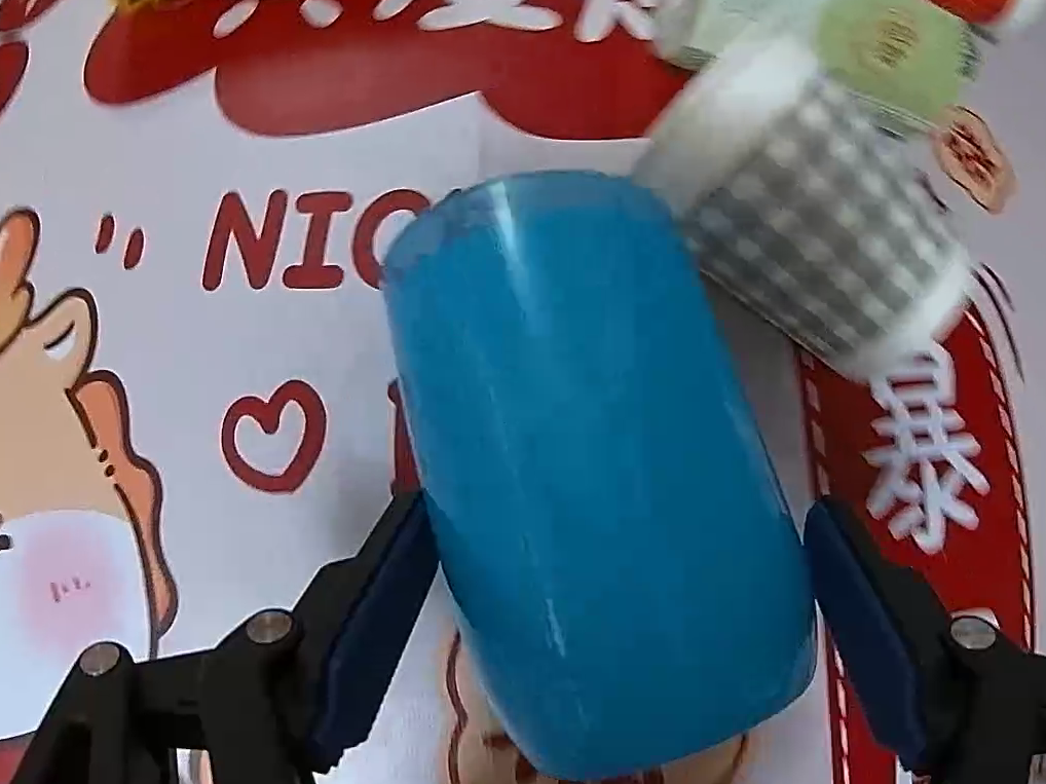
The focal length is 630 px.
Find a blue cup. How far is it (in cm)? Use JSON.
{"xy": [614, 533], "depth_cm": 9.3}
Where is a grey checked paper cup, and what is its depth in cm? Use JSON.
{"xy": [791, 199], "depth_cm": 13.2}
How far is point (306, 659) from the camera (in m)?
0.067
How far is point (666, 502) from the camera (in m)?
0.096
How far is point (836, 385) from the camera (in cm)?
19.0
